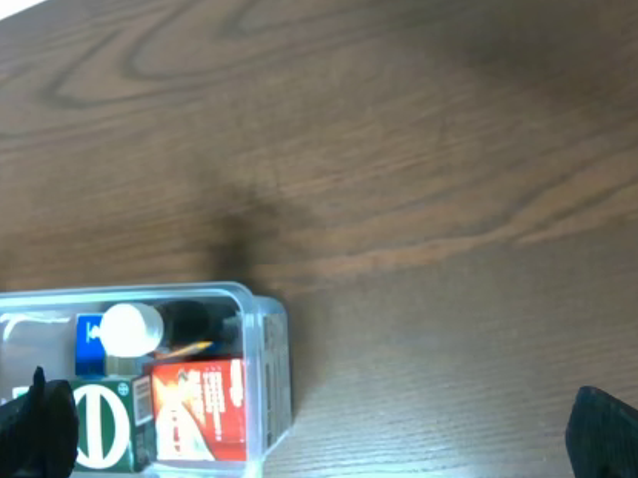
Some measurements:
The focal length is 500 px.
How much farther away does the spot at <171, 57> sit than the spot at <420, 285>? No need to be exact. Don't use digits.
eight centimetres
How far is the spot at <40, 354> to the spot at <103, 391>? No need to be exact. Don't use digits.
seventeen centimetres
Estimate depth: the spot at <383, 446>. No need to be exact. Don't use digits.
thirty-seven centimetres
How far does the camera sit from the spot at <40, 354>? No need to be exact. Don't use digits.
forty-six centimetres
Depth of the spot at <561, 56> from the viewer? No need to be exact. Don't use digits.
thirty-six centimetres
Depth reading at the spot at <103, 391>? No need to be exact. Don't use digits.
thirty-three centimetres
Is the spot at <494, 63> more distant from the camera than 30 centimetres? (Y/N)
Y
Judging from the image, how far is the spot at <383, 446> from the spot at <494, 63>? No need to be exact. Don't use digits.
thirty centimetres
